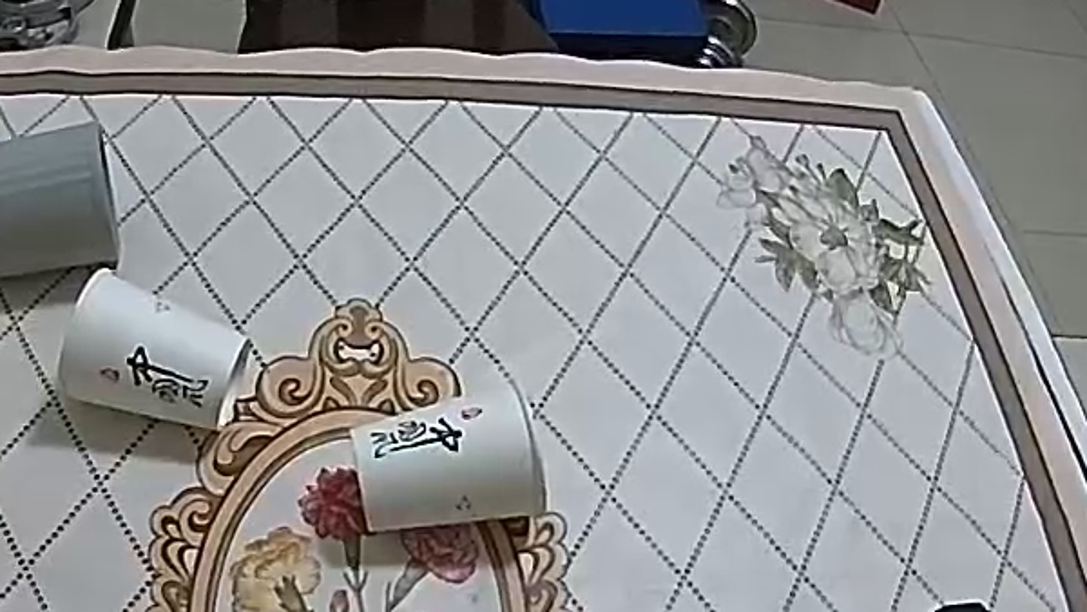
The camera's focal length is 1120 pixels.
1. To reach the white paper cup near [145, 357] from the image centre, should the gripper move towards or away from the image's left edge?
A) away from
B) towards
B)
2. Reading the image from its top edge downward, does the white paper cup near [145, 357] come after the grey cup near [13, 210]?
A) yes
B) no
A)
3. If I push the grey cup near [13, 210] from its right side, will it move away from the centre or toward the centre of the photo?
A) away from the centre
B) toward the centre
A)
4. If objects in the photo were listed from top to bottom, which of the grey cup near [13, 210] or the white paper cup near [145, 357] would come later?
A) the white paper cup
B) the grey cup
A)
